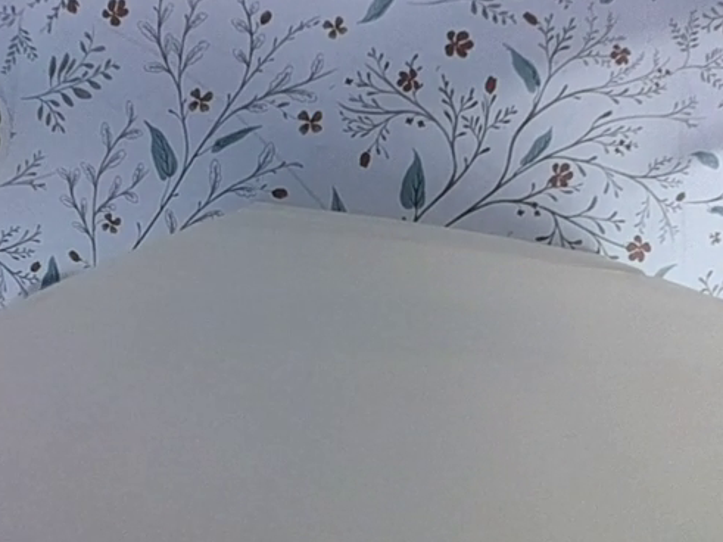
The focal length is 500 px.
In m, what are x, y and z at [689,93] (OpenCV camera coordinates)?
(0.214, -0.118, 0.267)

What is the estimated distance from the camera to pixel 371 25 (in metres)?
0.25

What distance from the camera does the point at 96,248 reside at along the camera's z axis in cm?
26.9

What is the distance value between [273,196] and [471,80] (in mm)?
128

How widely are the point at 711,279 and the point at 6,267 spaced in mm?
475

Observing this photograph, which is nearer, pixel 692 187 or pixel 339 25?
pixel 339 25

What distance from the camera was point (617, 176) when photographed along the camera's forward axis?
0.28 m

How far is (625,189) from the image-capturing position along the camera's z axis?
0.912 ft

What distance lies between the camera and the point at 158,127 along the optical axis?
257mm

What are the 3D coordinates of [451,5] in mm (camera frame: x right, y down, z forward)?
(49, -149, 251)

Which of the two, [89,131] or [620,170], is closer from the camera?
[89,131]

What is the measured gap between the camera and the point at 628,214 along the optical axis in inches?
11.08

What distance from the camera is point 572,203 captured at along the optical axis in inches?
10.96

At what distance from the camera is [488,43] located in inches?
10.11

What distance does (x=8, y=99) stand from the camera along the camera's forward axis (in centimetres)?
24.6

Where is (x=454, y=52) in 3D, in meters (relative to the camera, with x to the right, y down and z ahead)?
(0.051, -0.121, 0.257)

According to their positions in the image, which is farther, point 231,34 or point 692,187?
point 692,187

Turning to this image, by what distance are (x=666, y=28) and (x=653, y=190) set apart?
0.11 metres

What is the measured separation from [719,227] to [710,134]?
2.55 inches

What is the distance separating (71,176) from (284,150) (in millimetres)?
130

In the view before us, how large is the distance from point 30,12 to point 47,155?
94mm
